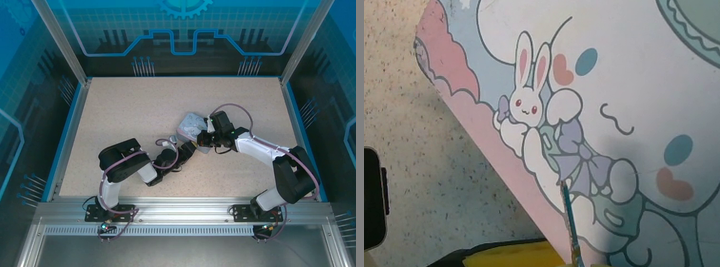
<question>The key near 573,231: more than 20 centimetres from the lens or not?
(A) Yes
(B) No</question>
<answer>(B)</answer>
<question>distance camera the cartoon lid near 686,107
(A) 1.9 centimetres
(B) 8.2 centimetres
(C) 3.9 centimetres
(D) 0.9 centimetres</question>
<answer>(B)</answer>
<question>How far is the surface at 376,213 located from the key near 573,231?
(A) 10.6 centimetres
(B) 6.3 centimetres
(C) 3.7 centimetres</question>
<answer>(A)</answer>
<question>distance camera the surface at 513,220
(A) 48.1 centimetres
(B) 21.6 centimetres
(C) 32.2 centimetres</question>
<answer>(B)</answer>
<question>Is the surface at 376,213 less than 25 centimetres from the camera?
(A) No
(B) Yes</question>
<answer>(B)</answer>
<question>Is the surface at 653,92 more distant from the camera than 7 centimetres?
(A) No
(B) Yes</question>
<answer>(B)</answer>
